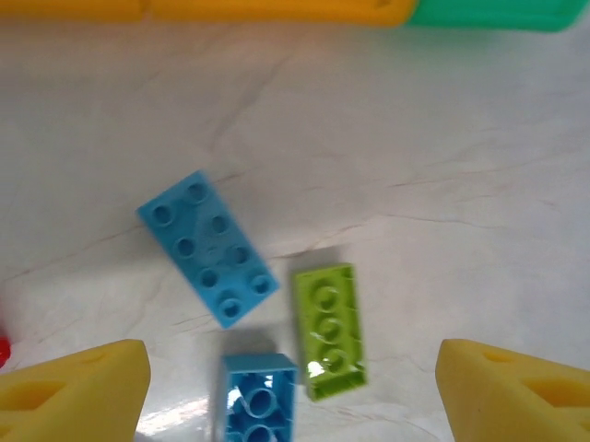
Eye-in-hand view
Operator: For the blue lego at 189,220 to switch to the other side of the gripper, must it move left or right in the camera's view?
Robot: right
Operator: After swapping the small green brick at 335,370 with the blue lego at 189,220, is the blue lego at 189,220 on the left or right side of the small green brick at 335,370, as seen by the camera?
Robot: right
